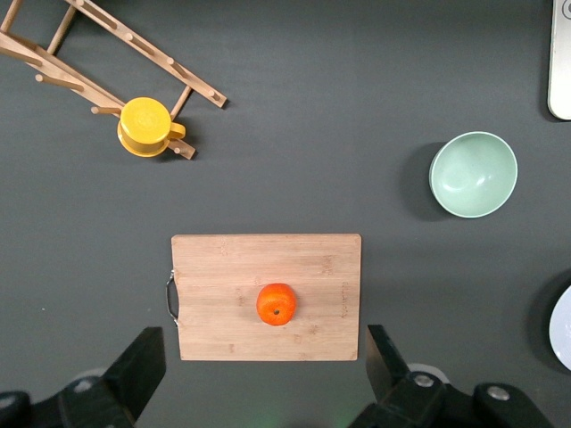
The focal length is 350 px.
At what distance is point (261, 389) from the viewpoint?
0.664 meters

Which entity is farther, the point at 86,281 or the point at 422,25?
the point at 86,281

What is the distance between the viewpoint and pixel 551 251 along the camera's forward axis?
0.612m

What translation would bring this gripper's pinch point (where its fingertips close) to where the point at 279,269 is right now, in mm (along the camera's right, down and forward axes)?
(-5, 29, 446)

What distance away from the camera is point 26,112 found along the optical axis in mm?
578

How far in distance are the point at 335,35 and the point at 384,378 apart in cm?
55.9

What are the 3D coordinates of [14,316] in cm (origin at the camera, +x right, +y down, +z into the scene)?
(-51.2, 18.6, 64.2)

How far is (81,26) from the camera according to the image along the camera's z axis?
21.69 inches

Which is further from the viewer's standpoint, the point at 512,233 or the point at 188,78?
the point at 512,233

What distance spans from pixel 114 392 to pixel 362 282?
0.552m

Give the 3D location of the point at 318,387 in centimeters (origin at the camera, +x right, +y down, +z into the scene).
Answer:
(5.9, 32.7, 66.2)

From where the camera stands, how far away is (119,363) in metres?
0.118

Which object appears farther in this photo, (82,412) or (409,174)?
(409,174)

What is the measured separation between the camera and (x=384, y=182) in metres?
0.594

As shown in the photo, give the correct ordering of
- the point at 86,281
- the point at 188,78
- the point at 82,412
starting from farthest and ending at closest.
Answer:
the point at 86,281 → the point at 188,78 → the point at 82,412

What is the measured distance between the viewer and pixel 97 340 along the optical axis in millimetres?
649

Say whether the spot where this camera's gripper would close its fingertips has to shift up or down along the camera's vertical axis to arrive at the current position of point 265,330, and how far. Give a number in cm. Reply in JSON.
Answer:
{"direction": "down", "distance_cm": 14.4}

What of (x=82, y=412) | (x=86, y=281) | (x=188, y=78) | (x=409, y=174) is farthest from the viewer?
(x=86, y=281)

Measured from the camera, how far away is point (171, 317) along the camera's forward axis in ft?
2.097

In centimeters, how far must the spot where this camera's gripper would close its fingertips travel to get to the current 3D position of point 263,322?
48.3

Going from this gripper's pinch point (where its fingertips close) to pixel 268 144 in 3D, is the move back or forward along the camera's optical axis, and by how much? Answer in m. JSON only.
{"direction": "forward", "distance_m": 0.420}

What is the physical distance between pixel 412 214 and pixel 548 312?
12.61 inches

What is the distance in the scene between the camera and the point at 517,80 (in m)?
0.563

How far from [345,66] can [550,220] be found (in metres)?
0.448

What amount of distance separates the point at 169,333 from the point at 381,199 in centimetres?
46.0

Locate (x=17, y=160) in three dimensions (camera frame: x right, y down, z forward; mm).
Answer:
(-467, -98, 591)

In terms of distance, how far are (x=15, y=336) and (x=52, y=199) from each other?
0.280 metres
